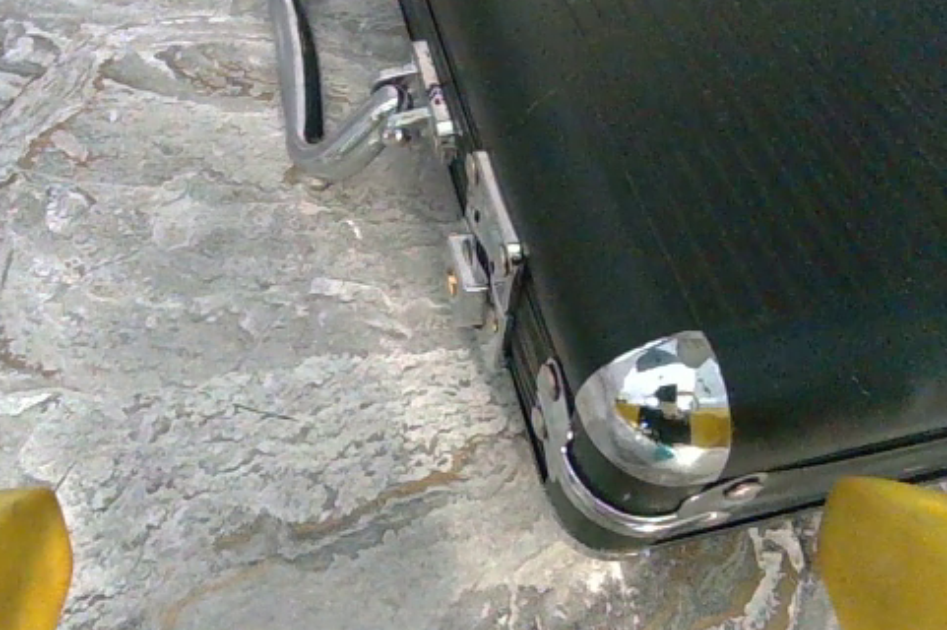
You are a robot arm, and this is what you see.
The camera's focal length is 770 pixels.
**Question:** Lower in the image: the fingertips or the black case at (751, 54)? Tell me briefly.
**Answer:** The fingertips are lower in the image.

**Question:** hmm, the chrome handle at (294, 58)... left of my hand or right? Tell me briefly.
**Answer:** Left, as far as I can tell.

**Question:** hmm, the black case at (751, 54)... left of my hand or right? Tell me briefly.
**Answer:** Right, as far as I can tell.

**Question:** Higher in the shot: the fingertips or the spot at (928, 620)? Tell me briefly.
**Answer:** In the shot, the fingertips appear higher than the spot at (928, 620).

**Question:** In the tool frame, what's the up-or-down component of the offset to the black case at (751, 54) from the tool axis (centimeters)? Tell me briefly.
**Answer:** Target offset 4.2 cm up.

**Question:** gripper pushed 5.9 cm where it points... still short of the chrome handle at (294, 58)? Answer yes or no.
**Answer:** Yes.

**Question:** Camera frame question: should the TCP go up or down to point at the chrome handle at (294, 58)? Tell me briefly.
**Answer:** Up.

